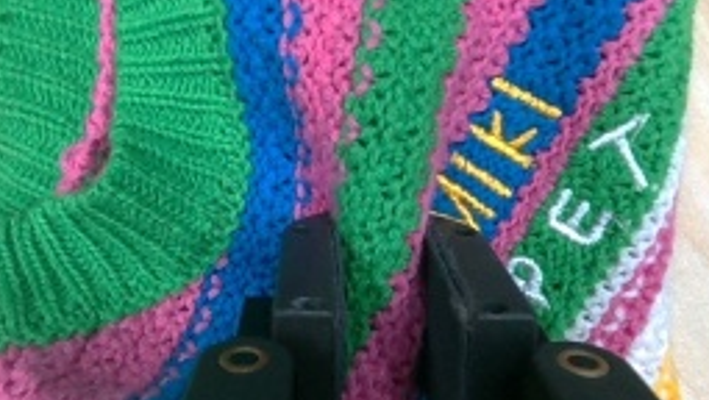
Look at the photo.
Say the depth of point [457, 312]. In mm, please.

I'd estimate 73 millimeters.

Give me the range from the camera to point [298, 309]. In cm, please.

7.1 centimeters from the camera.

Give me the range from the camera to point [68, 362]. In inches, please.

Around 3.4 inches.

